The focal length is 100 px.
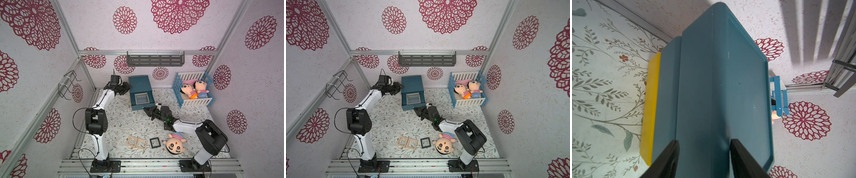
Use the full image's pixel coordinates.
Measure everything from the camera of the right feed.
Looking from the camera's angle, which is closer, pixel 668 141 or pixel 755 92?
pixel 668 141

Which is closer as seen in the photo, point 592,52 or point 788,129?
point 592,52

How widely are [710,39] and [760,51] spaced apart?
13.6 centimetres

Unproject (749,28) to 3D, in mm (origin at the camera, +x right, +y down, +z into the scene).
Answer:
(123, -160, 286)

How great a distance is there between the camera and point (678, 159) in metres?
0.11

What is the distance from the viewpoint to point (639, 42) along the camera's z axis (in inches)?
9.32

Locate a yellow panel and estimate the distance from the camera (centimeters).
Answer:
(650,107), 18.8 centimeters

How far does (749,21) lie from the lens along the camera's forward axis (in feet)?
0.87

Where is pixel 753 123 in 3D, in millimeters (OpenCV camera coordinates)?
(71, 51, 150)

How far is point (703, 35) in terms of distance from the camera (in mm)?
110

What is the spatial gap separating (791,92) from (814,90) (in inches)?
4.27

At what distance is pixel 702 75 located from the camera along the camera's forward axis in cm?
10.3

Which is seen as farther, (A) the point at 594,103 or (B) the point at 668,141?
(A) the point at 594,103

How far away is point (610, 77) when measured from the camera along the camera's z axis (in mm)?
195

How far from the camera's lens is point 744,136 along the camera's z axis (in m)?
0.13

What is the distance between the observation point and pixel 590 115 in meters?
0.17

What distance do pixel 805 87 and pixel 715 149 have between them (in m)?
0.83

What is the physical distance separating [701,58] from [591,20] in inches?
9.37
